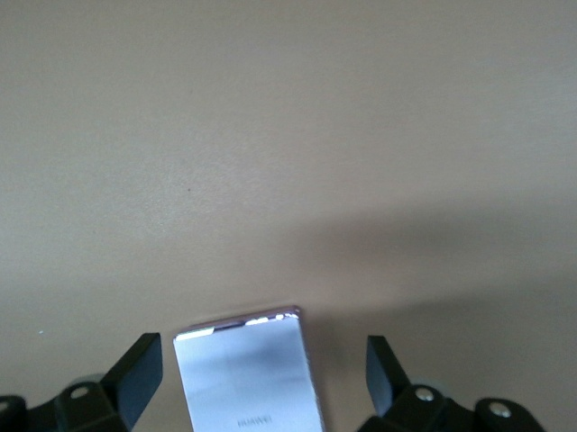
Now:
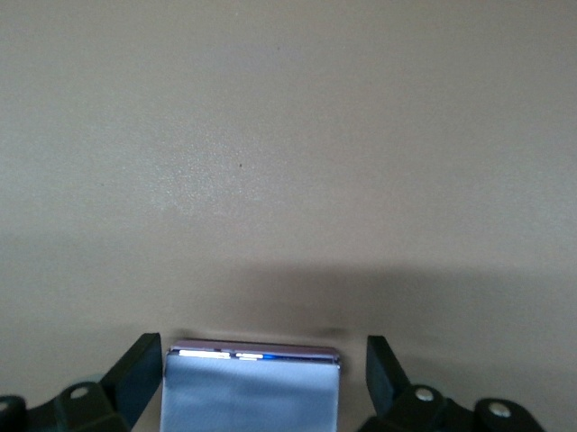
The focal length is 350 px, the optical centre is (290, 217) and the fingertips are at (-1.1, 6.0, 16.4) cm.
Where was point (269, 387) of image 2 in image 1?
[252, 346]
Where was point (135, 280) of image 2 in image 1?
[139, 295]
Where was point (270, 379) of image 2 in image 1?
[252, 341]
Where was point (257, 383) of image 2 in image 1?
[243, 348]
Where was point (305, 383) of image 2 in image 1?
[277, 337]
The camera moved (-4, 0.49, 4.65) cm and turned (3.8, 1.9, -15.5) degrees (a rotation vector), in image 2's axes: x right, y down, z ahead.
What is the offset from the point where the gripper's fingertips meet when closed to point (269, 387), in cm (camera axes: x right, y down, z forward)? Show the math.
In image 1: (252, 346)
Lens distortion: small
Corrected for the turn = (252, 346) rotated by (-3.8, -1.9, 15.5) degrees = (202, 357)
Shift in x = 202 − 269 = -67 px
Pixels from centre = 202 − 290 = -88 px
Depth = (focal length × move right − pixels from centre × move ahead) ÷ shift = (350 × (-4) − (-88) × 4.65) ÷ (-67) = (-1400 − (-409.2)) ÷ (-67) = -990.8 ÷ (-67) = 14.8 cm
Right of the camera = (x − centre x) × depth ÷ focal length = (269 − 290) × 14.8 ÷ 350 = -0.9 cm
Down from the camera = (y − centre y) × depth ÷ focal length = (387 − 217) × 14.8 ÷ 350 = 7.2 cm
From the fingertips = (right, down, depth) − fingertips = (-0.9, 7.2, 14.8) − (-1.1, 6.0, 16.4) = (0.2, 1.2, -1.6) cm
Between the fingers? maybe
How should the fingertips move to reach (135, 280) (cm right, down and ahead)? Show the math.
In image 1: (139, 295)
Lens distortion: small
Corrected for the turn = (139, 295) rotated by (-3.8, -1.9, 15.5) degrees = (104, 275)
Shift in x = 104 − 135 = -31 px
Pixels from centre = 104 − 290 = -186 px
Depth = (focal length × move right − pixels from centre × move ahead) ÷ shift = (350 × (-4) − (-186) × 4.65) ÷ (-31) = (-1400 − (-864.9)) ÷ (-31) = -535.1 ÷ (-31) = 17.3 cm
Right of the camera = (x − centre x) × depth ÷ focal length = (135 − 290) × 17.3 ÷ 350 = -7.7 cm
Down from the camera = (y − centre y) × depth ÷ focal length = (280 − 217) × 17.3 ÷ 350 = 3.1 cm
From the fingertips = (right, down, depth) − fingertips = (-7.7, 3.1, 17.3) − (-1.1, 6.0, 16.4) = (-6.6, -2.9, 0.9) cm
Between the fingers? no
